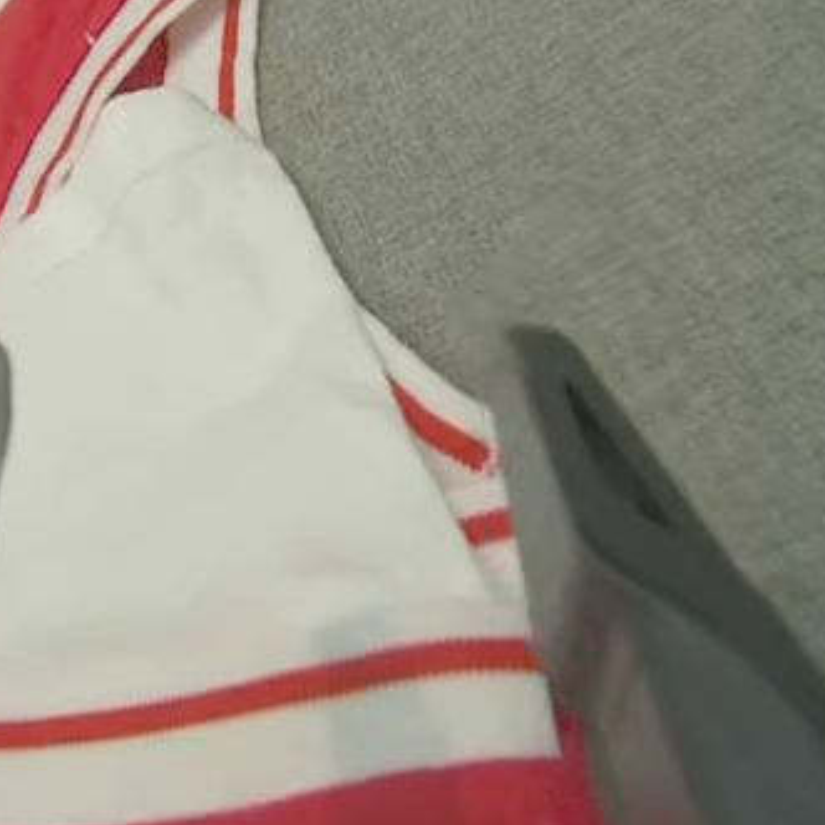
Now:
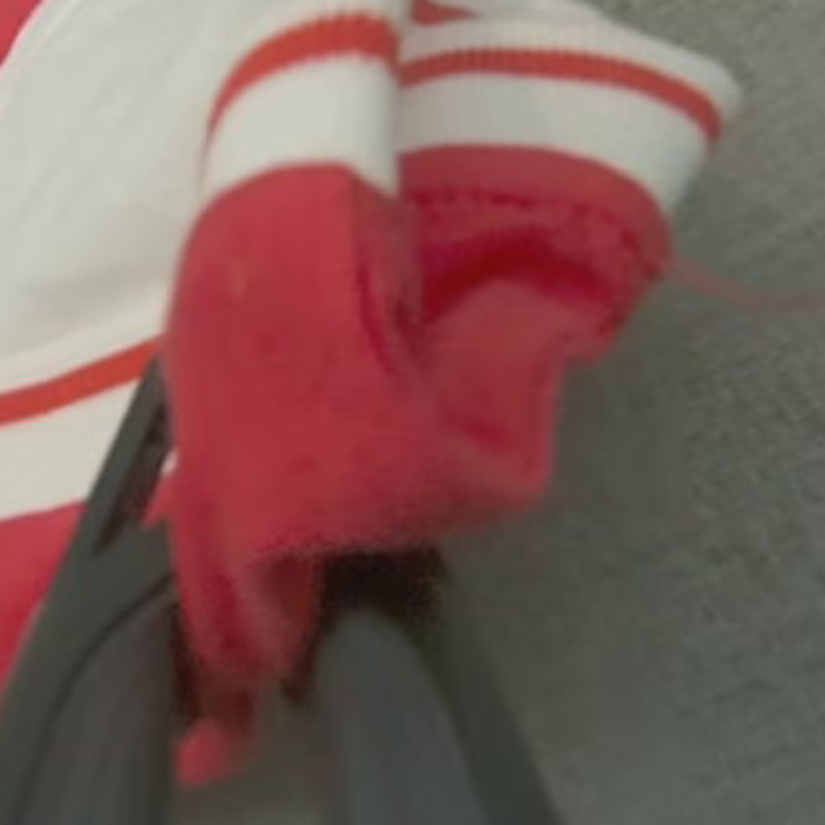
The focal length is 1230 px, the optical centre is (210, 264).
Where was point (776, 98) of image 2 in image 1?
hidden
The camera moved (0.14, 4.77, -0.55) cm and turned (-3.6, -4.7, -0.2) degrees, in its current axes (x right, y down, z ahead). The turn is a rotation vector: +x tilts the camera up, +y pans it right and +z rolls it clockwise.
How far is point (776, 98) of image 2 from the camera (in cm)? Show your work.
Match in image 1: hidden, so can't triangulate
Depth ≈ 13.1 cm
